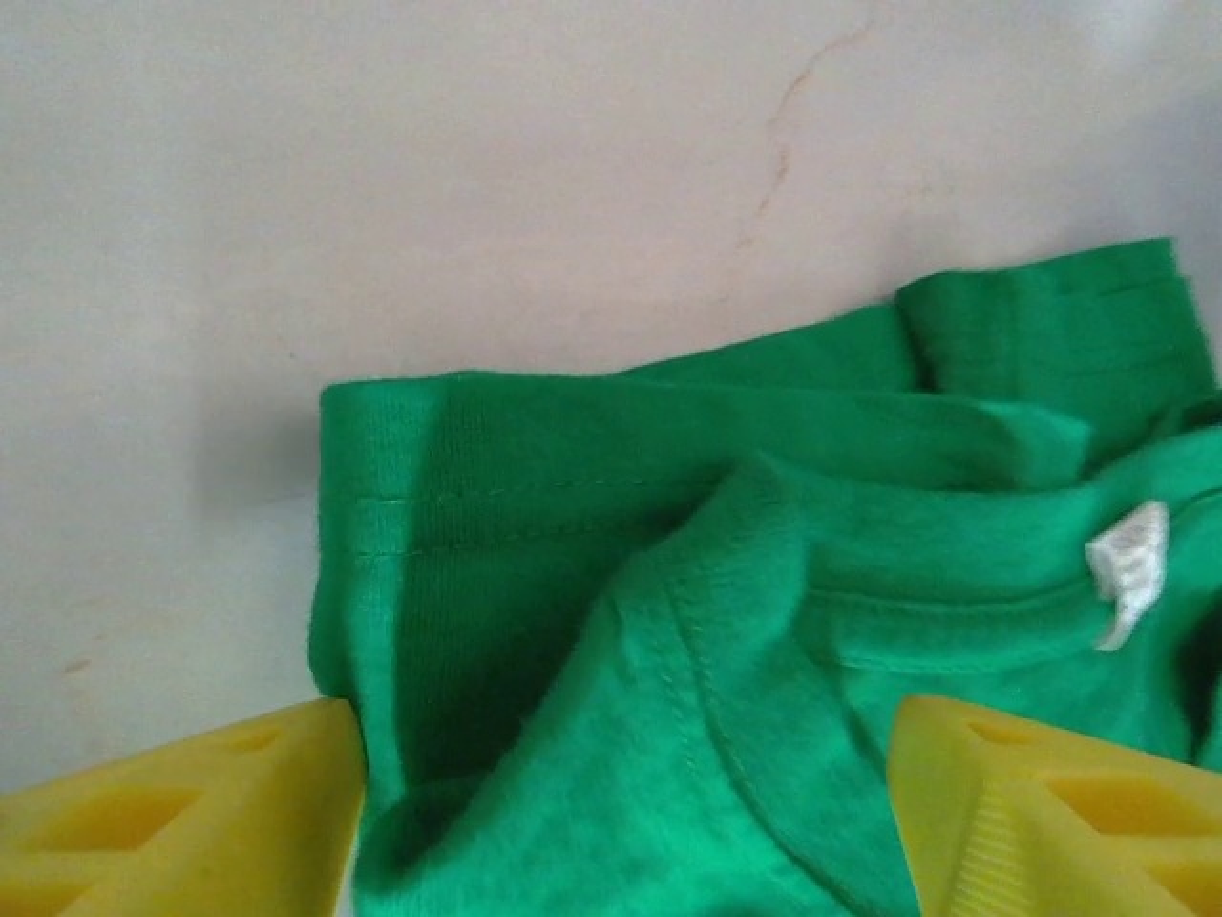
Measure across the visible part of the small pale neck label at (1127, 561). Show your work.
True size ≈ 2.3 cm
Edges: (1127, 514), (1127, 640)
Size in pixels = 640 - 514 = 126 px
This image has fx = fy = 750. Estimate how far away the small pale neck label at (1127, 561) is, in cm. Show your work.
Depth = focal length × true size / size in pixels = 750 × 2.3 / 126 = 13.7 cm
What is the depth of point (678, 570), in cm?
9.1
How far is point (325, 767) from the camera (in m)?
0.084
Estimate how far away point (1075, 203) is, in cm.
20.0
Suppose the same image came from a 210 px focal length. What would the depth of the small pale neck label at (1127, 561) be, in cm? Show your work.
Depth = focal length × true size / size in pixels = 210 × 2.3 / 126 = 3.8 cm
